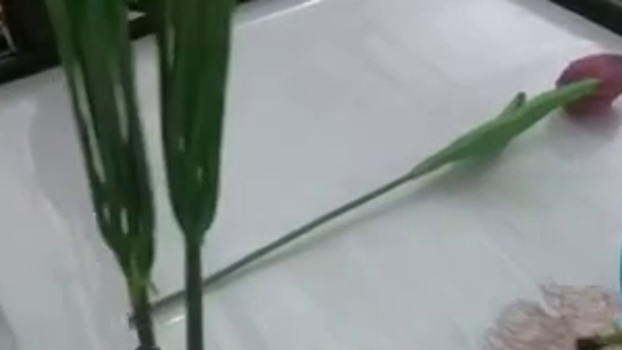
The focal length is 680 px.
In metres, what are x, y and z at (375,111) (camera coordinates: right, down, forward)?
(0.040, -0.041, 0.472)

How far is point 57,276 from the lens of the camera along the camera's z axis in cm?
36.0

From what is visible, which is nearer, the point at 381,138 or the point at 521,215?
the point at 521,215

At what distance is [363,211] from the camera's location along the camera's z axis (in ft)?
1.302

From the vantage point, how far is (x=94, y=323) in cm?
33.3

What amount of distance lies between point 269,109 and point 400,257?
16.0 centimetres

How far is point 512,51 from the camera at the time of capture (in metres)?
0.519

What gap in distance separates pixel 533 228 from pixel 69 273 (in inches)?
10.03

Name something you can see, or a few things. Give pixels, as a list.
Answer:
- green stems (136,128)

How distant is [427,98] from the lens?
1.575ft

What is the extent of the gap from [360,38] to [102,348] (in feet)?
1.067

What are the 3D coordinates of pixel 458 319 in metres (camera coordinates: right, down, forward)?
(0.070, 0.070, 0.336)

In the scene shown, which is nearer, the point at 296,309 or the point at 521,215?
the point at 296,309

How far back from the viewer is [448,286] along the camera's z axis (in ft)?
1.154

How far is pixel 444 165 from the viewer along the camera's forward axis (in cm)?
41.4

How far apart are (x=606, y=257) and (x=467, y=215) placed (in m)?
0.070

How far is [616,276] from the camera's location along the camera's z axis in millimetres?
357

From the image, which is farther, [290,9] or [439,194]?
[290,9]
